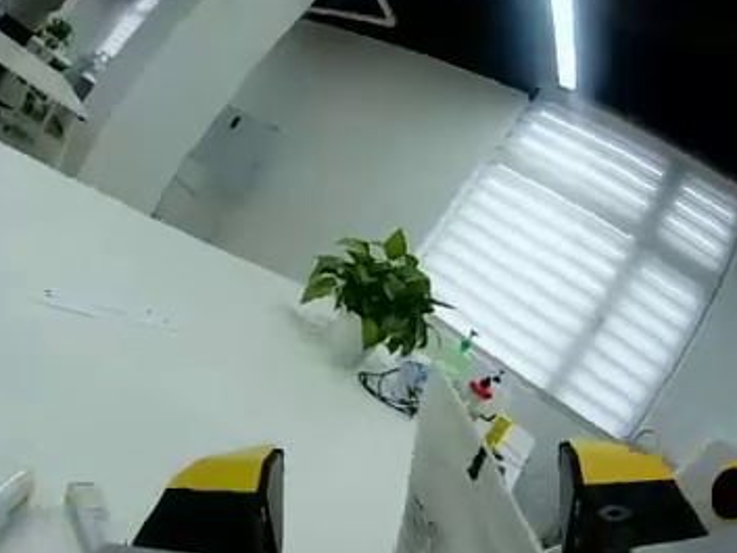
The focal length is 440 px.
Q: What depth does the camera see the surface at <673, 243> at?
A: 216 cm
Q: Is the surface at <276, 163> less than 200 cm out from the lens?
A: no
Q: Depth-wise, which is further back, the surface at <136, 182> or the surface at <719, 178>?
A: the surface at <136, 182>
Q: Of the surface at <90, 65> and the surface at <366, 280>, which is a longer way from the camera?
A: the surface at <90, 65>
